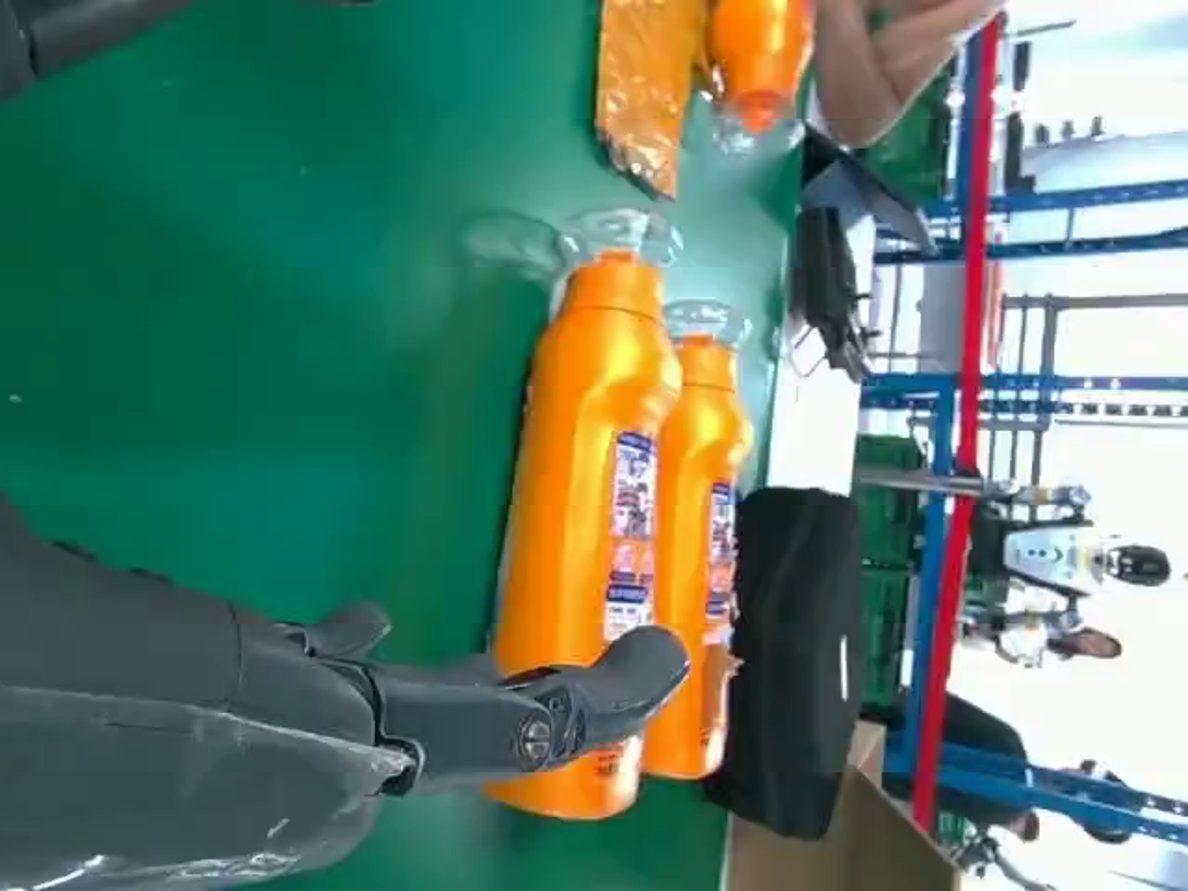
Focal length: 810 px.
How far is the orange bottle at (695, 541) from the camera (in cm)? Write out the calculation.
Physical size ~ 25.8 cm
Edges: (674, 776), (715, 338)
Size in pixels = sqrt((715 - 674)**2 + (776 - 338)**2) = 440 px
Distance from the camera = focal length * physical size / size in pixels = 810 * 25.8 / 440 = 47.5 cm
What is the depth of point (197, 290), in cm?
24.1
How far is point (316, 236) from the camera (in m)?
0.279
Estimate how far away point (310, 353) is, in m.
0.282
